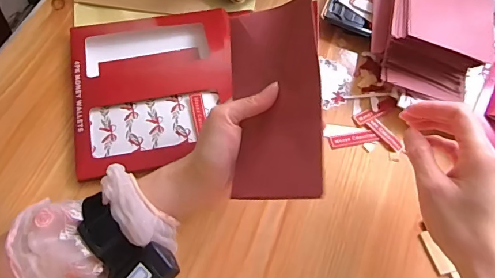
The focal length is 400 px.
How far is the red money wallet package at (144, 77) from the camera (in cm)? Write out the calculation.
Endpoints: (151, 17), (151, 169)
Physical size ~ 17.8 cm
Size in the image = 169 - 17 = 152 px
Distance from the camera = focal length * physical size / size in the image = 400 * 17.8 / 152 = 46.8 cm
